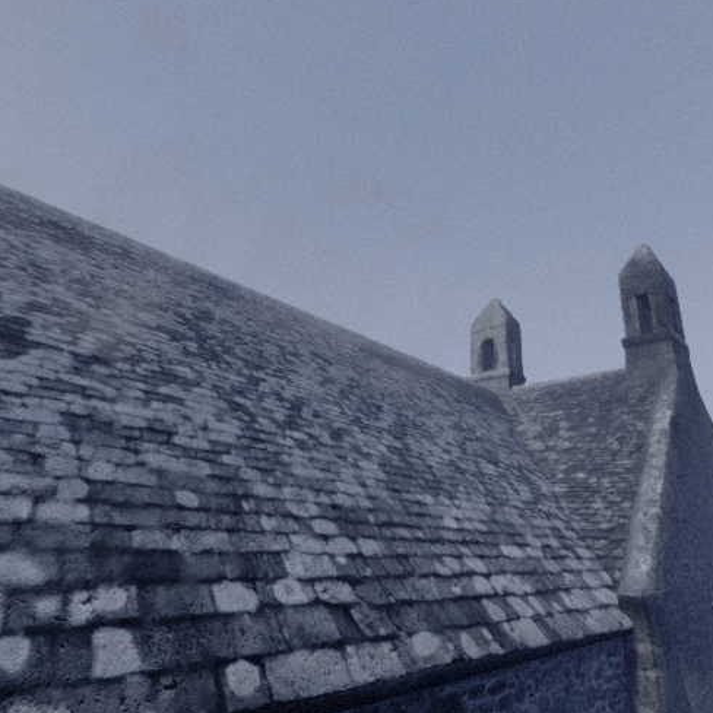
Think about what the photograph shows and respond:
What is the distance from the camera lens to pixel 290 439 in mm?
6165

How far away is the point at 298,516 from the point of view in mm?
4904

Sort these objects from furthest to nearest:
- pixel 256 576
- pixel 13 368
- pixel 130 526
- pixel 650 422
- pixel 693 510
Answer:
pixel 650 422 → pixel 693 510 → pixel 13 368 → pixel 256 576 → pixel 130 526

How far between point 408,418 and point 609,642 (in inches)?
188

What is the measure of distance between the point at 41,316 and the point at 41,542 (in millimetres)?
3387

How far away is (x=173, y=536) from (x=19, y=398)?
187cm

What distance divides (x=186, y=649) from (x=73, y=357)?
3.45 meters

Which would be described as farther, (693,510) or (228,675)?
(693,510)

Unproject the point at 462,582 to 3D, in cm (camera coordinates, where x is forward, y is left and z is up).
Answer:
(552, -125, -265)

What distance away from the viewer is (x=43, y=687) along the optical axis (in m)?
2.54

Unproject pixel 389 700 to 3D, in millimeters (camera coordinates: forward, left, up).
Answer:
(3990, -285, -2882)

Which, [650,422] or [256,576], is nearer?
[256,576]

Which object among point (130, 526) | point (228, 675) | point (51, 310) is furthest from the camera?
point (51, 310)

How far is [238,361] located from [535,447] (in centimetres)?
908

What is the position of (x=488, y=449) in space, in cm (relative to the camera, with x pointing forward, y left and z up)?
(1078, -308, -215)

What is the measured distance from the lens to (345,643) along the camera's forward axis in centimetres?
383

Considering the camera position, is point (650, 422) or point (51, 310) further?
point (650, 422)

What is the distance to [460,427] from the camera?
36.3 feet

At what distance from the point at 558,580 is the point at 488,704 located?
108 inches

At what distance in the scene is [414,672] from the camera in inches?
155

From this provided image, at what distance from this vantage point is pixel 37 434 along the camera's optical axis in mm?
3959

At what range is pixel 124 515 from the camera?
375 cm

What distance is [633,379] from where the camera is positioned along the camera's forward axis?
1348 centimetres
